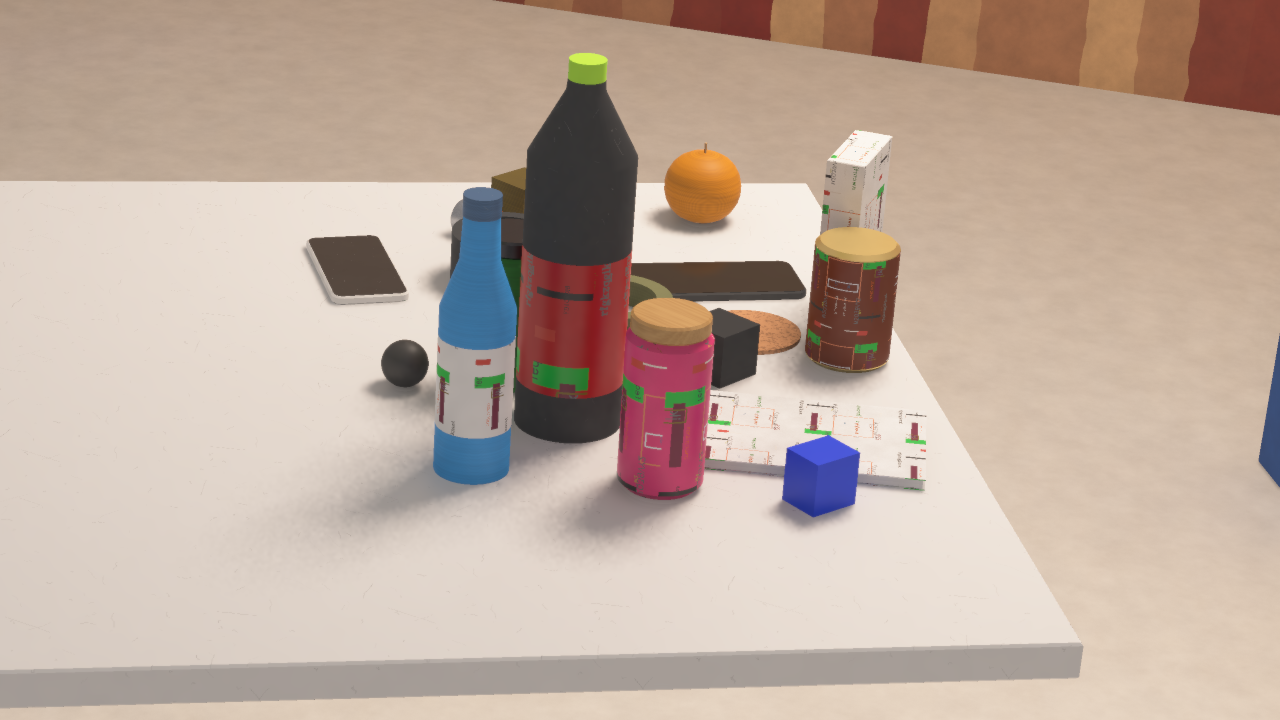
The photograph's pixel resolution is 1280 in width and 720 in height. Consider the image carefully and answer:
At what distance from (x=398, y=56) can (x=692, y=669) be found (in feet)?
12.006

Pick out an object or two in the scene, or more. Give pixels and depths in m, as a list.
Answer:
- bottle [476,352]: 2.167 m
- ball [404,363]: 2.346 m

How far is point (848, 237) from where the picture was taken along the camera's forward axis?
8.029ft

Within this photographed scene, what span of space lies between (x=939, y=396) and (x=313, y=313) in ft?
6.121

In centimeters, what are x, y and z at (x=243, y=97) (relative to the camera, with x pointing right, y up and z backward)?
(-73.4, 48.6, -525.0)

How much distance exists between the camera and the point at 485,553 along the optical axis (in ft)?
6.922

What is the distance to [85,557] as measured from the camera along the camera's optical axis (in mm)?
2065

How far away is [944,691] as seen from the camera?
11.223ft

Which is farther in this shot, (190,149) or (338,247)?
(190,149)

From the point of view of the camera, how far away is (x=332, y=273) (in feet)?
8.418

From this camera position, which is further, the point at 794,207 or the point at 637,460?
the point at 794,207

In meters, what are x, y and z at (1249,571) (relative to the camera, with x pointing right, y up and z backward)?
(0.808, -0.280, -3.759)

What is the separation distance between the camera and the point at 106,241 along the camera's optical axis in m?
2.624

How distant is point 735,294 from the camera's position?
258.5 centimetres

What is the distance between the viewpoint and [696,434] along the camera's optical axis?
86.27 inches

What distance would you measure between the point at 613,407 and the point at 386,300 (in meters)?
0.322

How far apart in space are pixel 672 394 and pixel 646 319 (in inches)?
2.40

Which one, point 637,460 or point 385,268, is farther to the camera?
point 385,268
